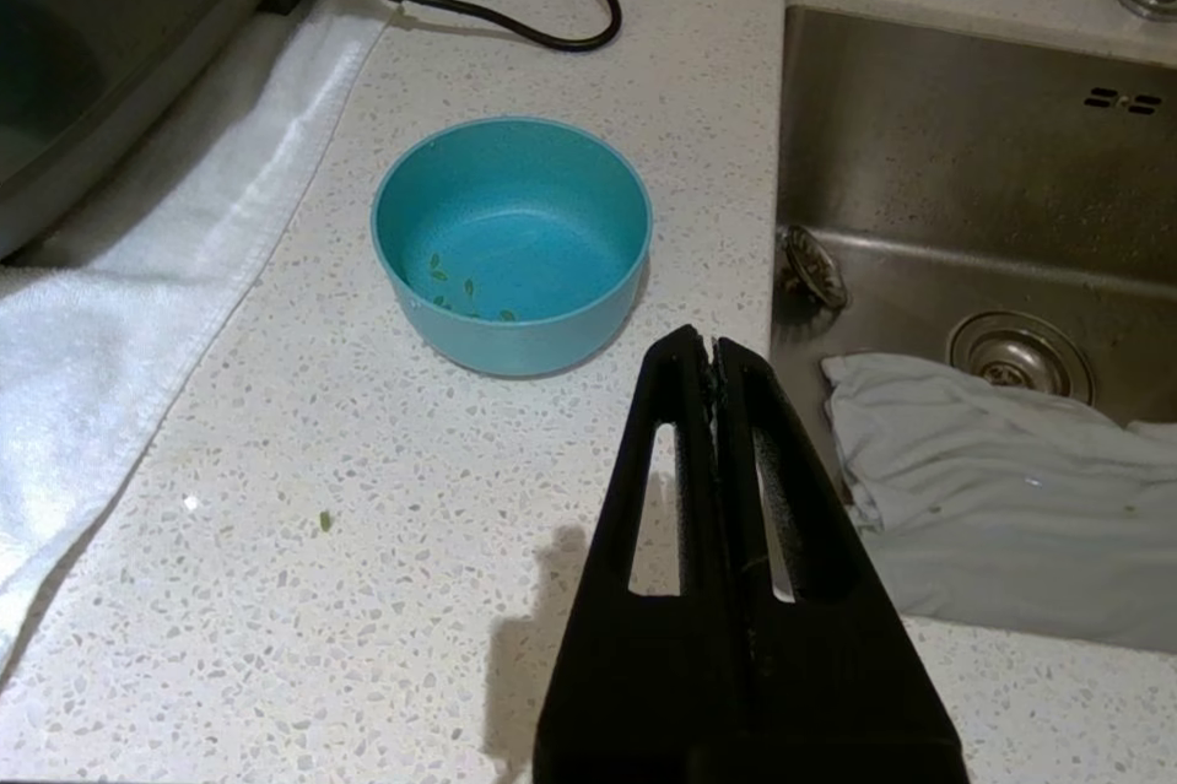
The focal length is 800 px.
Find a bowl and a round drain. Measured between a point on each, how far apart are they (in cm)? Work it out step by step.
Bowl: pixel (512, 205), depth: about 36.8 cm
Round drain: pixel (1008, 346), depth: about 64.5 cm
Offset in the image plane: about 36.4 cm
Depth offset = 64.5 - 36.8 = 27.7 cm
Distance = sqrt(offset in the image plane^2 + depth offset^2) = sqrt(36.4^2 + 27.7^2) = 45.7 cm
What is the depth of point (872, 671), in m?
0.07
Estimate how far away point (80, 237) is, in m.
0.35
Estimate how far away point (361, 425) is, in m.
0.32
